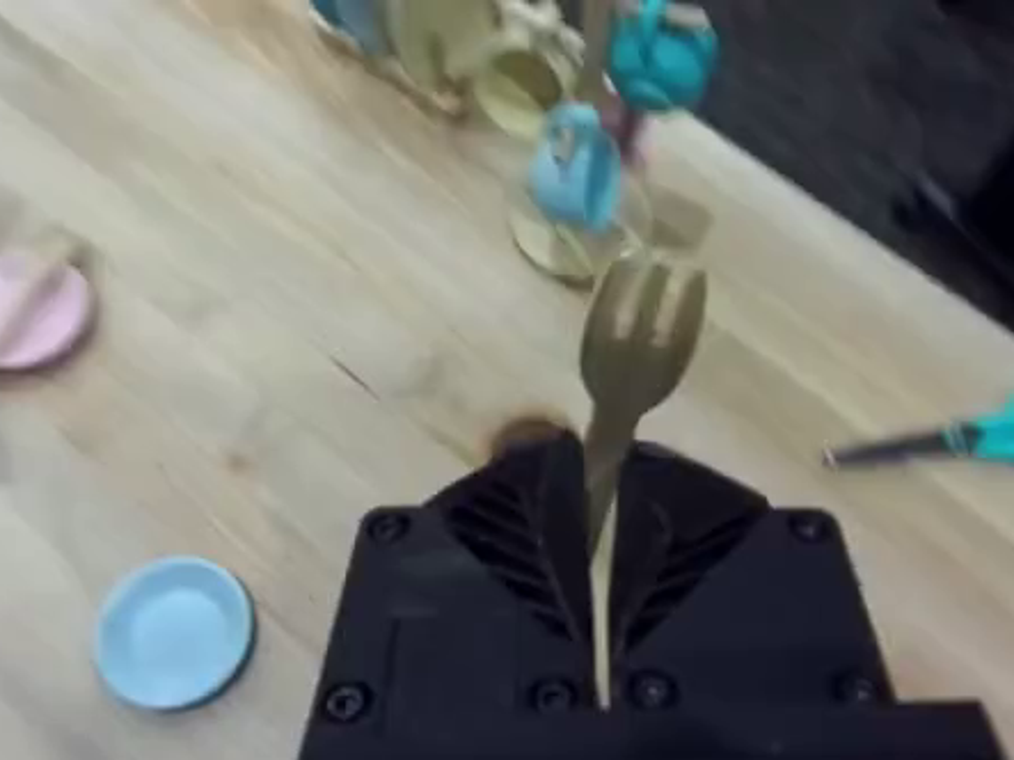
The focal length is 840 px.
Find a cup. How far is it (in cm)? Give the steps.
Position in the image: (575, 170)
Edges: (564, 223), (592, 105)
Size in pixels = √((592 - 564)² + (223 - 105)²) = 121 px
Actual size ≈ 6.6 cm
Depth = focal length × actual size / size in pixels = 840 × 6.6 / 121 = 45.8 cm
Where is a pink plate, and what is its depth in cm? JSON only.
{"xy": [58, 321], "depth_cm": 51.0}
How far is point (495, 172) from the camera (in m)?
0.594
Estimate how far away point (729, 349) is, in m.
0.563
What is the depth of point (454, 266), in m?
0.563
